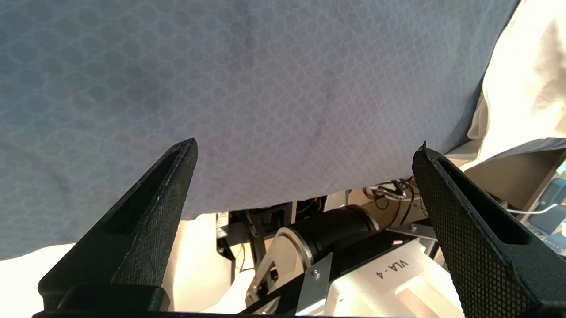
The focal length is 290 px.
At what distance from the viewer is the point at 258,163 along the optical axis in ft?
0.630

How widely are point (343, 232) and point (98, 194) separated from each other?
0.423 m

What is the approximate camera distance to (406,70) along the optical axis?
0.215 m

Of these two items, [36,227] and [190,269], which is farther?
[190,269]

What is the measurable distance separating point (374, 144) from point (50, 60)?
8.71 inches

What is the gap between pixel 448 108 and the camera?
26.5 centimetres

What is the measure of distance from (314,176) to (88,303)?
191mm

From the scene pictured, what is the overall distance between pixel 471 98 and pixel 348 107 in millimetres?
149

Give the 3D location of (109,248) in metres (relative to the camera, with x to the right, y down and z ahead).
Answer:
(-0.042, 0.021, 0.070)

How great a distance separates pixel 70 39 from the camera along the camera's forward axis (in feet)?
0.350

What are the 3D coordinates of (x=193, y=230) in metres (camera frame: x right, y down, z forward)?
(-0.174, 0.133, 0.564)

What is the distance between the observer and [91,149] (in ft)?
0.433

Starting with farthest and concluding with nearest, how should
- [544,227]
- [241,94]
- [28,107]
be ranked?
[544,227], [241,94], [28,107]

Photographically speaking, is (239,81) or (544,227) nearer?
(239,81)

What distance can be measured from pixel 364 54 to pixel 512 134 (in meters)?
0.236

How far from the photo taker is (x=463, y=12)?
20.5cm

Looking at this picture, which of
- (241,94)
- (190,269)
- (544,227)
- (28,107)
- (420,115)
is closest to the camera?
(28,107)

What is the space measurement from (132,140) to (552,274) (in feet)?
0.519

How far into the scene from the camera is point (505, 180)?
37.82 inches

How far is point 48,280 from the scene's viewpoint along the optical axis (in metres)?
0.062

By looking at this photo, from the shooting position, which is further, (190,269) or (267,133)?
(190,269)

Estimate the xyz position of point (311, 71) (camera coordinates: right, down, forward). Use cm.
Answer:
(1.7, -5.4, 17.1)

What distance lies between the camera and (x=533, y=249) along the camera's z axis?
7.3 cm
